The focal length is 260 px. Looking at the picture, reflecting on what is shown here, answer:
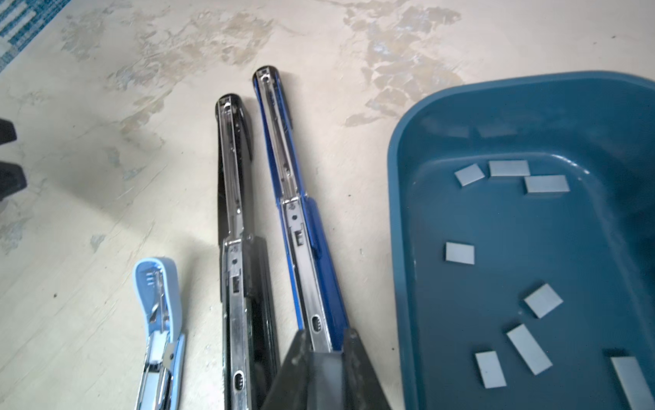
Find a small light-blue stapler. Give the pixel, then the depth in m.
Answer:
(160, 291), 0.198 m

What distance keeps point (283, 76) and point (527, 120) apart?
0.23 metres

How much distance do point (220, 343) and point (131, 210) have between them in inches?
6.28

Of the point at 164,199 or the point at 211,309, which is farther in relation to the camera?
the point at 164,199

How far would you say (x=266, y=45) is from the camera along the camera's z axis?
312mm

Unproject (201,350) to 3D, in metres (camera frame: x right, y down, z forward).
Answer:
(-0.097, 0.104, 0.202)

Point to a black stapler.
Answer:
(233, 163)

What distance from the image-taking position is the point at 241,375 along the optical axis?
0.544 feet

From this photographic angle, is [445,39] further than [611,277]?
Yes

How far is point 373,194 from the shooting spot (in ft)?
0.72

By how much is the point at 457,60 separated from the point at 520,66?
55 millimetres

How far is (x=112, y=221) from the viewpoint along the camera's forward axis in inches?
10.24

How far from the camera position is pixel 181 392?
0.637 ft

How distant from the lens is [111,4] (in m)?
0.42

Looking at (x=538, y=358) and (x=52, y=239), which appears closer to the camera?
(x=538, y=358)

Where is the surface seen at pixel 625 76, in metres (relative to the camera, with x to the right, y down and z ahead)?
(0.171, -0.069, 0.148)

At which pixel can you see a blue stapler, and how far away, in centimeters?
[281,151], 21.9 centimeters

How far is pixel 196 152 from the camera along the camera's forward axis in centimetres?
27.2

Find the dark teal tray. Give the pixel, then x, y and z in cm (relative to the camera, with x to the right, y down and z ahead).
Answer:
(397,211), at (3.8, 0.3, 14.3)

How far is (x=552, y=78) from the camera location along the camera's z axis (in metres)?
0.16

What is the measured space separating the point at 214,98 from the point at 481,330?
0.32 meters
